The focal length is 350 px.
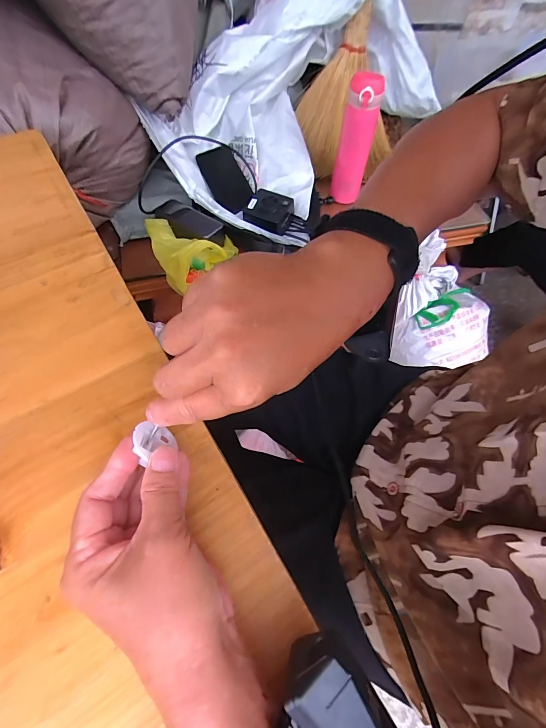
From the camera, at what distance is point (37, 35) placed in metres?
0.558

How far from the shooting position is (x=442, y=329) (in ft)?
2.677

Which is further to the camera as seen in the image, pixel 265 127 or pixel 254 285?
pixel 265 127

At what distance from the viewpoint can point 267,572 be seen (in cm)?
23.6

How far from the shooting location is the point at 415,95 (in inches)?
33.51

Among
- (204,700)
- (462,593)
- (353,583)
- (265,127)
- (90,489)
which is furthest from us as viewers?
(265,127)

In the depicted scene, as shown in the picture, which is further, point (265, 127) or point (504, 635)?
point (265, 127)

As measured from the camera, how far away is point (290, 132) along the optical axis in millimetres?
716

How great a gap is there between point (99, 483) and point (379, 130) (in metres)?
0.894

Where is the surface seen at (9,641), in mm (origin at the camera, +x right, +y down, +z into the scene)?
(-159, 167, 217)

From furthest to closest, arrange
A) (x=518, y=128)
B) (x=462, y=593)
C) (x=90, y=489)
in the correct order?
1. (x=462, y=593)
2. (x=518, y=128)
3. (x=90, y=489)

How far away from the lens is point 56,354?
0.305m

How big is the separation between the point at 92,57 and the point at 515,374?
2.511 feet

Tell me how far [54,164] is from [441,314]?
78.7cm

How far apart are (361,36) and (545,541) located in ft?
3.263

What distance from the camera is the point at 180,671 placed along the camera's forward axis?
158 millimetres

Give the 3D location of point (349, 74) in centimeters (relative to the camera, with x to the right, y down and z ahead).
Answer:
(17.1, -64.8, 76.0)

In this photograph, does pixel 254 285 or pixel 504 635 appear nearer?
pixel 254 285

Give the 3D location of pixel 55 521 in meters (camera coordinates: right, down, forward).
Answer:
(-0.151, 0.109, 0.248)

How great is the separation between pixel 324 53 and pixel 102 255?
28.76 inches

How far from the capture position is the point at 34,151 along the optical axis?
0.444 meters

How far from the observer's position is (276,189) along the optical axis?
0.719m

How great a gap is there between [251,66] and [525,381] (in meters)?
0.731
